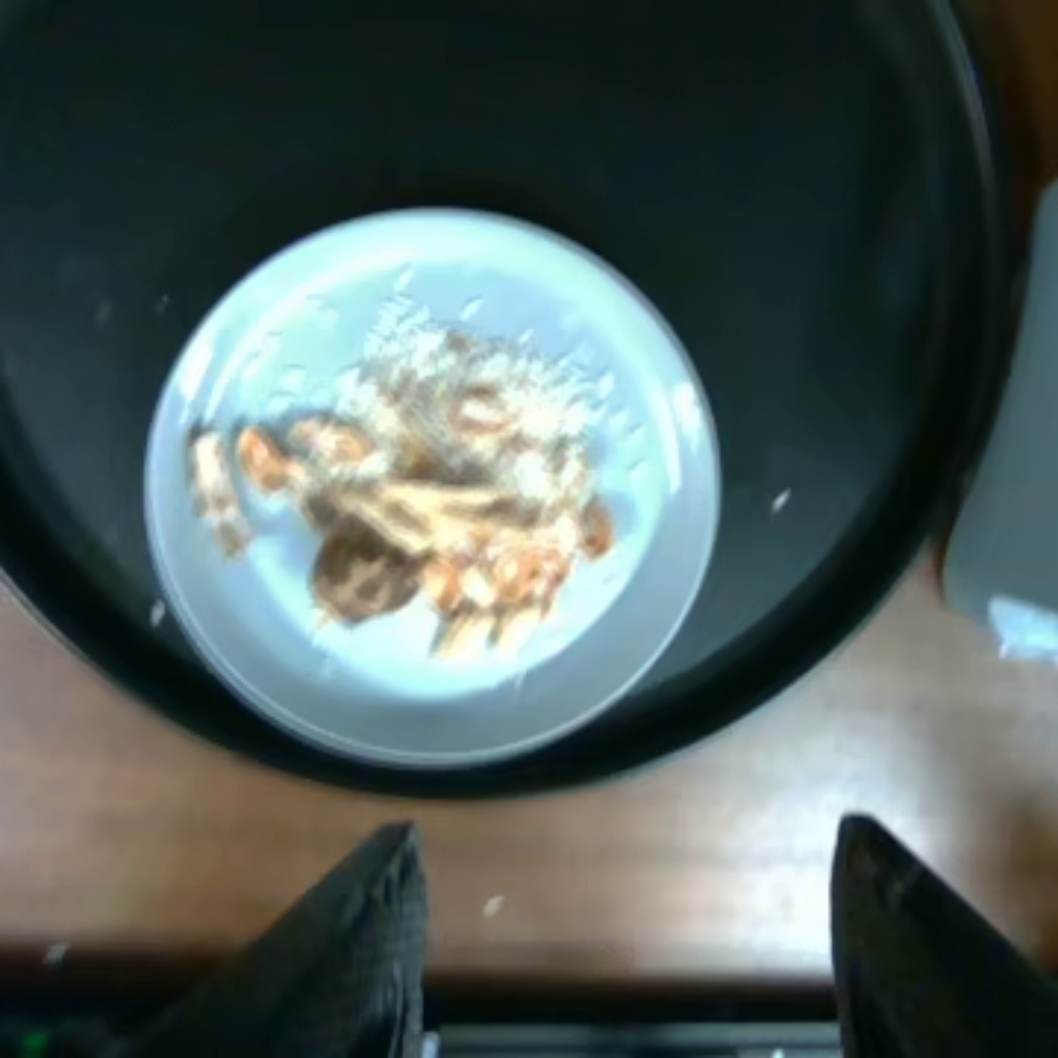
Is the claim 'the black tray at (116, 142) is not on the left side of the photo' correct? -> No.
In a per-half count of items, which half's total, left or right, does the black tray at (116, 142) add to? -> Left.
